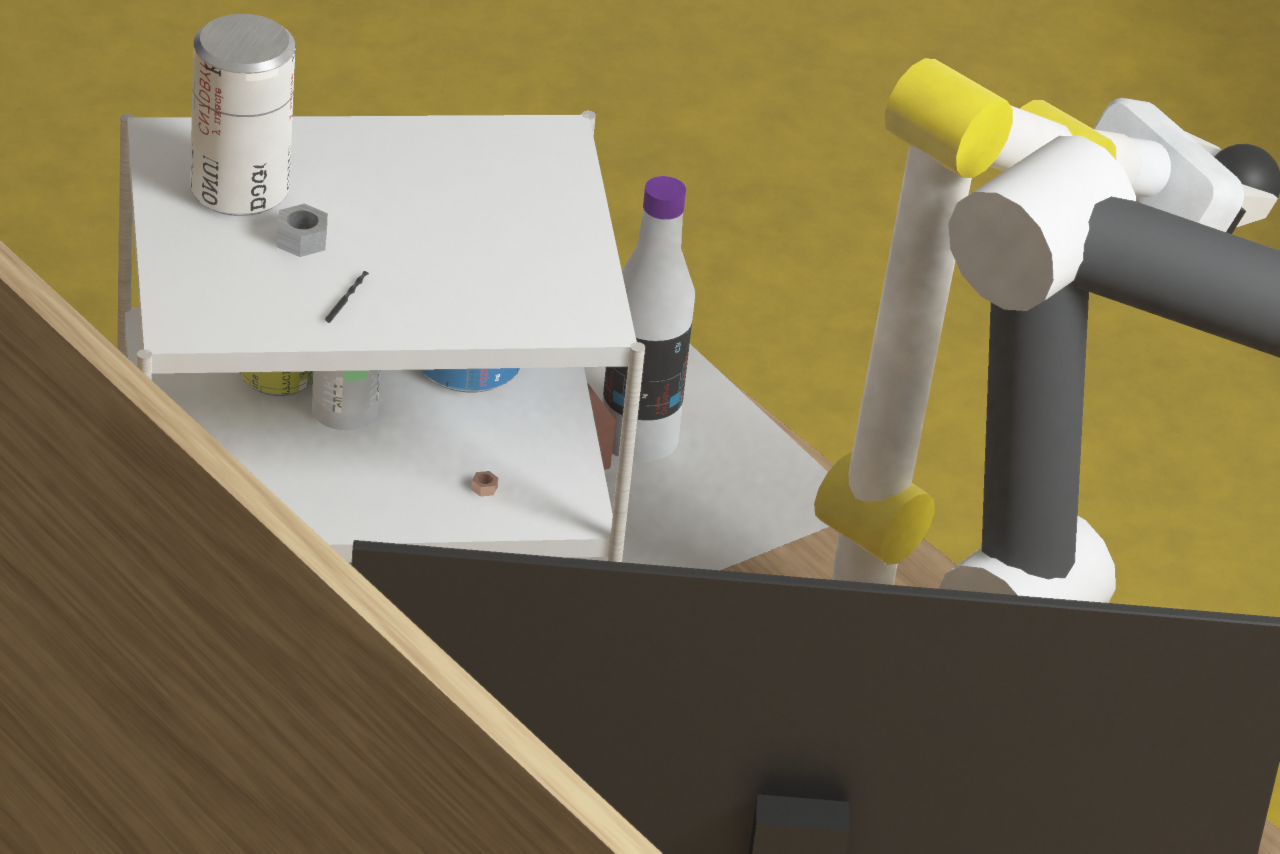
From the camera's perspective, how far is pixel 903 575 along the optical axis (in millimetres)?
3245

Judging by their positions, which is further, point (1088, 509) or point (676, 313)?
point (1088, 509)

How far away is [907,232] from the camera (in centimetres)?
293.1

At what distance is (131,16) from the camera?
5.03 metres

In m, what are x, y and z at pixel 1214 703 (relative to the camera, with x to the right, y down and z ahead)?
(0.335, 0.161, 2.589)

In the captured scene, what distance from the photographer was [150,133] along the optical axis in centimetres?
300.8

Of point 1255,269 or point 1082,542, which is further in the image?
point 1082,542

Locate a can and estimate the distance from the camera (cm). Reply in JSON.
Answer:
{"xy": [242, 114], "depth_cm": 288.7}

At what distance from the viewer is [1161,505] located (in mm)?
4502

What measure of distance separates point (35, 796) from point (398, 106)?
2195mm

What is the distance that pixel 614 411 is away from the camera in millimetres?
3302

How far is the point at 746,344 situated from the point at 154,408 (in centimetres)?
216.8

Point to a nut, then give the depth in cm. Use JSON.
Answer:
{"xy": [302, 230], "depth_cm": 290.9}

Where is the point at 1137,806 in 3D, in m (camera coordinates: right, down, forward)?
(0.296, 0.226, 2.643)

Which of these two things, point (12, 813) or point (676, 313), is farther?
point (676, 313)

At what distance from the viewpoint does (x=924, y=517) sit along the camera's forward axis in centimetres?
308.3

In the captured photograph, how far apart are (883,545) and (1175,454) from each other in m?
1.56

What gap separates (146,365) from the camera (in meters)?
2.82

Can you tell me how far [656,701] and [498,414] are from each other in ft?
1.66
